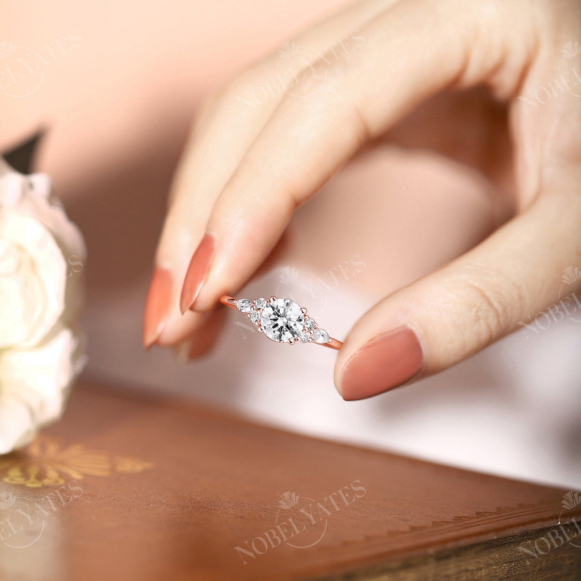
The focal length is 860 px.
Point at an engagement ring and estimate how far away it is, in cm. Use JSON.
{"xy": [282, 321], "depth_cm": 12.5}
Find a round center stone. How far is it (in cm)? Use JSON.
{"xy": [282, 320], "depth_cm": 12.5}
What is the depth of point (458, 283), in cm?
12.1
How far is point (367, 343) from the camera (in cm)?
11.8
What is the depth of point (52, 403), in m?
0.128
